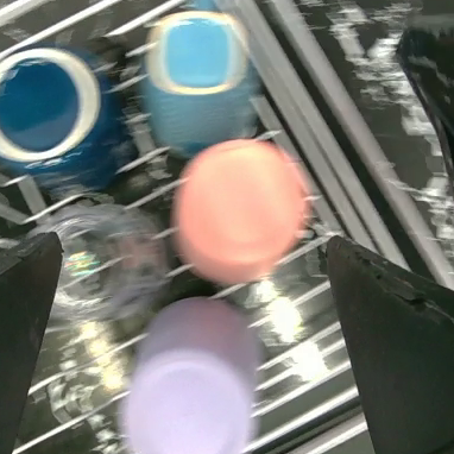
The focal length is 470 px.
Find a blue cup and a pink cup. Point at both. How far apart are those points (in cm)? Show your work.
Blue cup: pixel (49, 117), depth ≈ 28.0 cm
Pink cup: pixel (241, 206), depth ≈ 22.2 cm
Difference across the image ≈ 12.2 cm
Depth difference = 28.0 - 22.2 = 5.8 cm
Straight-line distance = √(difference across the image² + depth difference²) = √(12.2² + 5.8²) = 13.5 cm
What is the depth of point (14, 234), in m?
0.377
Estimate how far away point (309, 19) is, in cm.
39.1
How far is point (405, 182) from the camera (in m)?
0.372
